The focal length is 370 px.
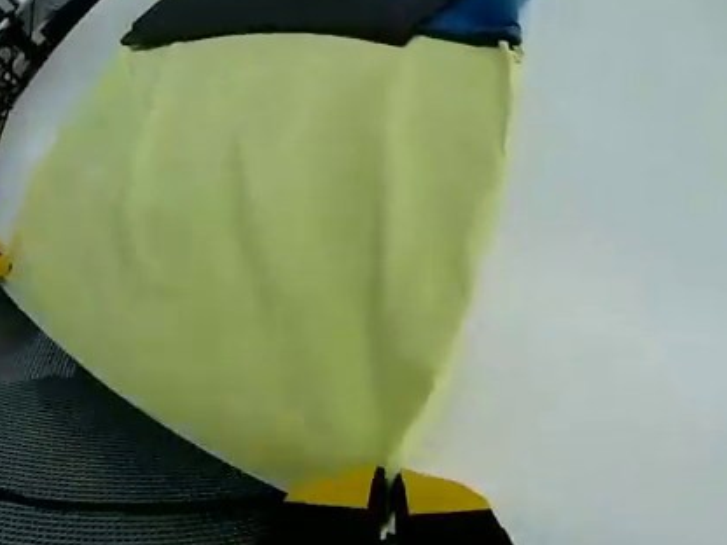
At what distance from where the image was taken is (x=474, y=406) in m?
0.125

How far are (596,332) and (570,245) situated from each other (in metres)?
0.038

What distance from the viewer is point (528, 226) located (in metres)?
0.142

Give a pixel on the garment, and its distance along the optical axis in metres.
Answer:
[273,213], 0.162 metres

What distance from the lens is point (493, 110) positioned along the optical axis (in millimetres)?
161

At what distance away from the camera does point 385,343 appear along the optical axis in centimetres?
13.7

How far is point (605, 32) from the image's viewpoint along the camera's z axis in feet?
0.573

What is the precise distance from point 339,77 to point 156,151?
0.119 metres

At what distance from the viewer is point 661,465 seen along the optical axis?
10.1cm

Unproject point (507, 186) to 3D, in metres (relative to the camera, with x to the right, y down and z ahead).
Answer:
(0.062, -0.038, 0.149)

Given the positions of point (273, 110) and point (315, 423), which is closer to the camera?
point (315, 423)

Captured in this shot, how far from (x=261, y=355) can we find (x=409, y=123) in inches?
4.89

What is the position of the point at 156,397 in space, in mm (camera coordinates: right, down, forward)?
(-100, 57, 149)

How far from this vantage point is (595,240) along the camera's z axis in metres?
0.135

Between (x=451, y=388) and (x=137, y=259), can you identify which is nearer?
(x=451, y=388)

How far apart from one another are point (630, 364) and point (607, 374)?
12 mm

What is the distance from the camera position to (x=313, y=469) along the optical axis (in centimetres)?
12.5
